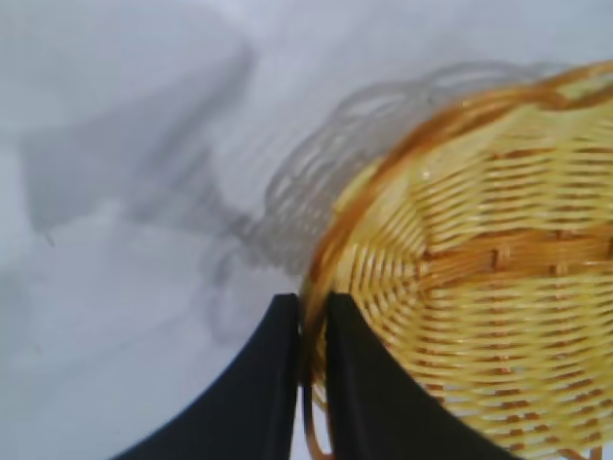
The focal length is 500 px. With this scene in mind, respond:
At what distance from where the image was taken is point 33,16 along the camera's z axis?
0.145m

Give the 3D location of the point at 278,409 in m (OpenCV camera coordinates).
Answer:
(-0.004, 0.026, 0.074)

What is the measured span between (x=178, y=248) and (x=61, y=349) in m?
0.053

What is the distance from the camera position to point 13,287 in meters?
0.167

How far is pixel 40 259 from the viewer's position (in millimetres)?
166

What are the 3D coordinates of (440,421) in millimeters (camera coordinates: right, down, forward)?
(19, 27, 71)

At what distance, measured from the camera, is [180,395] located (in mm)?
188

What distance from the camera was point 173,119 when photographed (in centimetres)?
16.0

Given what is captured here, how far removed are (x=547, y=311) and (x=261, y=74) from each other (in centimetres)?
12.3

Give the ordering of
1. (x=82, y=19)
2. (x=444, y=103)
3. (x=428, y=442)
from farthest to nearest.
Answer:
(x=444, y=103) > (x=82, y=19) > (x=428, y=442)

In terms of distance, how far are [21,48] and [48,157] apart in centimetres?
3.2

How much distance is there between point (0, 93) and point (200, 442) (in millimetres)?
133

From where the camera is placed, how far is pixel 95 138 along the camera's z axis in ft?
0.517

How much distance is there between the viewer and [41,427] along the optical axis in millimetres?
183

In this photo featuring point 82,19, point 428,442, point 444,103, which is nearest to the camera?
point 428,442

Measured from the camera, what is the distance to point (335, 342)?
0.098m

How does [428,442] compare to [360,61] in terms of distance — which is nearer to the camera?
[428,442]

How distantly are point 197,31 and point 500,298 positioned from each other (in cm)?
12.9

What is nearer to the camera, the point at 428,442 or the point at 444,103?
the point at 428,442

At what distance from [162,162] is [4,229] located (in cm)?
5.3

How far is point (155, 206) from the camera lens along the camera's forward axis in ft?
0.547

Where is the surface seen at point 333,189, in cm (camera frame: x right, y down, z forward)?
(1.0, -1.4, 17.6)

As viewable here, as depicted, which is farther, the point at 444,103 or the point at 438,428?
the point at 444,103
